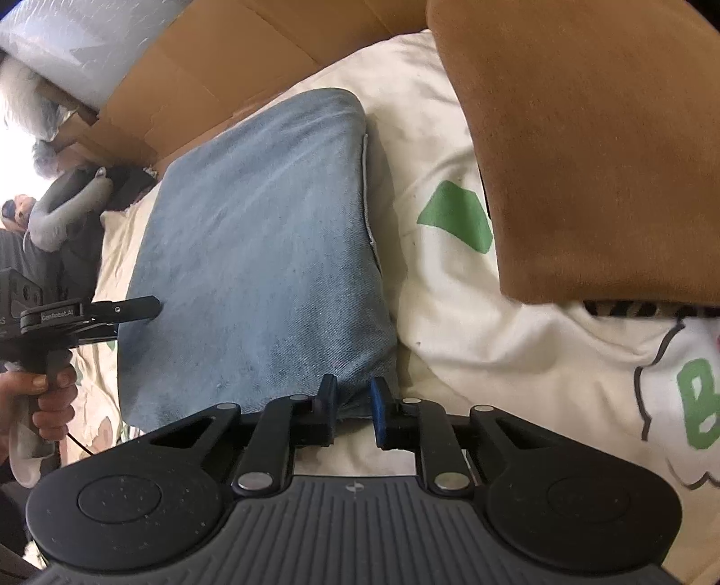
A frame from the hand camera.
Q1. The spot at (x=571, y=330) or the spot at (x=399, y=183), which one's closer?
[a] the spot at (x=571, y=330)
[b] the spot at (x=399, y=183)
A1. [a]

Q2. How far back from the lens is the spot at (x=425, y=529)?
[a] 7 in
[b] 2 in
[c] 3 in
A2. [b]

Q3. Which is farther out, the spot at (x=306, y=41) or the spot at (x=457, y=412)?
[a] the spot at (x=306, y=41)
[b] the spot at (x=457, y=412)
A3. [a]

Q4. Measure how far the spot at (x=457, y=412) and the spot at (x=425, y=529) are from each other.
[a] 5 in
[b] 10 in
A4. [a]

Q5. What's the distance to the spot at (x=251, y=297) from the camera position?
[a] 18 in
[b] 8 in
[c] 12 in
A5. [b]

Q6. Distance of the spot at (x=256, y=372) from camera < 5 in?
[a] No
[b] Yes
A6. [a]

